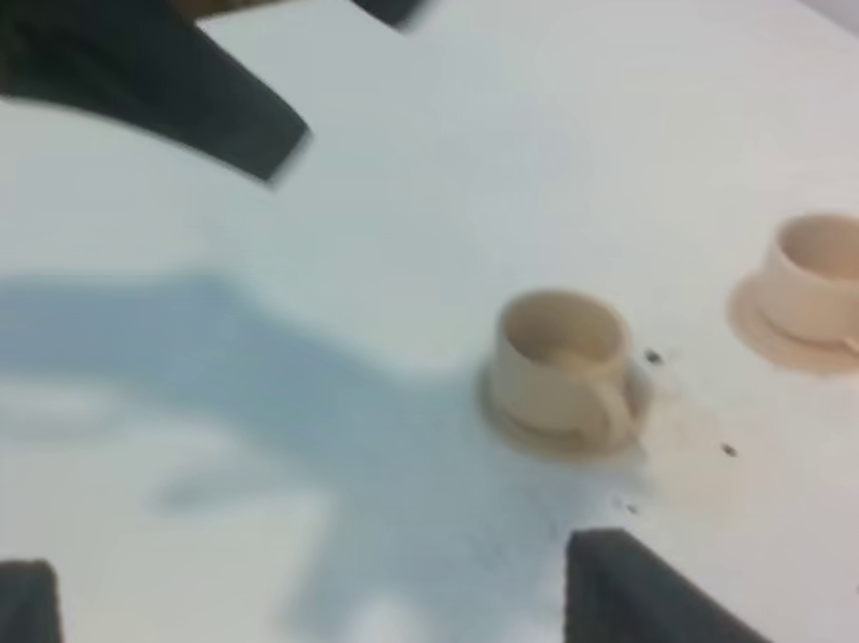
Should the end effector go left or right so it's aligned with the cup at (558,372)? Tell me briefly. Looks like right.
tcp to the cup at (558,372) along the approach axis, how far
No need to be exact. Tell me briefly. 311 millimeters or so.
